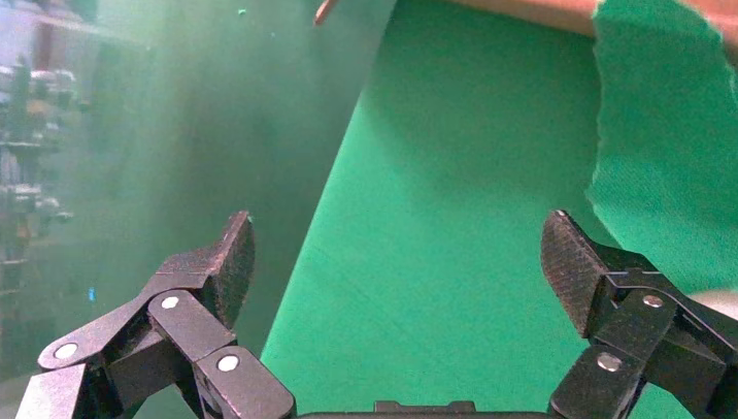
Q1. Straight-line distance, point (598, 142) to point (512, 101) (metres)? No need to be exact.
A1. The distance is about 0.05m.

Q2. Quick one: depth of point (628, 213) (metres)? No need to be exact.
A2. That's 0.21m.

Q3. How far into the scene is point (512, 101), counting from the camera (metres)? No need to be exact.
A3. The camera is 0.25m from point (512, 101).

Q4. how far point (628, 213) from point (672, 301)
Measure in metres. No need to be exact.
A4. Roughly 0.12m in a straight line.

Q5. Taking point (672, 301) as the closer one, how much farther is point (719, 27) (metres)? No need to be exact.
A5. Estimated 0.06m.

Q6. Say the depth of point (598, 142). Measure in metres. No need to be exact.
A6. Approximately 0.22m.

